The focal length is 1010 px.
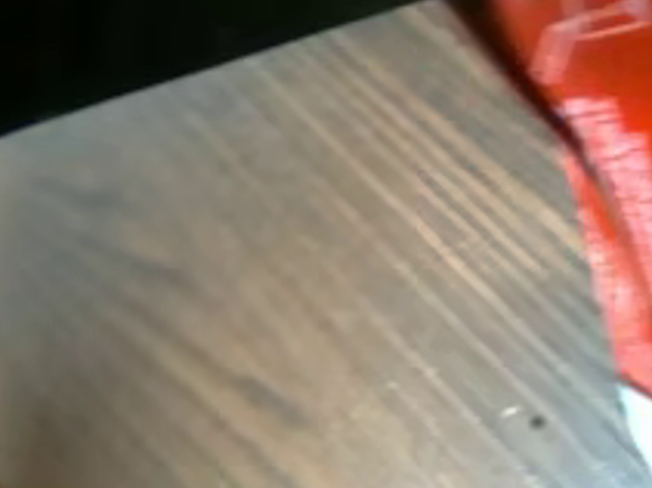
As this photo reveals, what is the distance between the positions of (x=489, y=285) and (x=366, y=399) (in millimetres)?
45

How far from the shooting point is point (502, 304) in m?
0.161

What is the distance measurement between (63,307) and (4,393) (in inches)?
3.13

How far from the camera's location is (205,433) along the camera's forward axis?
252 mm

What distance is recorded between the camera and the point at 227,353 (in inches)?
9.22

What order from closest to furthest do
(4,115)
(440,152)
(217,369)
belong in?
(4,115), (440,152), (217,369)

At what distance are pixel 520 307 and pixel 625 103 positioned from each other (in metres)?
0.089

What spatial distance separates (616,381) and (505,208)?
0.031 meters

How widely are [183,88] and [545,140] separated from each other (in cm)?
10.0

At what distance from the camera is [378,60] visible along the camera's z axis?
0.170 meters

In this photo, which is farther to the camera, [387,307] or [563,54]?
[387,307]

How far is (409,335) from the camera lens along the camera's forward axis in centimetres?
18.1

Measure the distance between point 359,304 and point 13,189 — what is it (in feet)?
0.525

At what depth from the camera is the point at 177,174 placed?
0.761 ft

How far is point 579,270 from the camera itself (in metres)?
0.146

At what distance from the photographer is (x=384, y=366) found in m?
0.189

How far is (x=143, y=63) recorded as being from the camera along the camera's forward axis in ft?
0.174

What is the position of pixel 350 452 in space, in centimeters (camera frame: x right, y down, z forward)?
(0.6, 4.2, 20.5)

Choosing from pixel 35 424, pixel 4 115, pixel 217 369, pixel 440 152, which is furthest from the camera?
pixel 35 424

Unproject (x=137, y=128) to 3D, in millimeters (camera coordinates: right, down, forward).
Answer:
(-44, -27, 241)

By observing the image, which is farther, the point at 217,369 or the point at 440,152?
the point at 217,369

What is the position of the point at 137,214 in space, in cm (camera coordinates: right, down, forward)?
(-4.6, -0.7, 25.2)

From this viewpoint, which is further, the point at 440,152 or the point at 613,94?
the point at 440,152
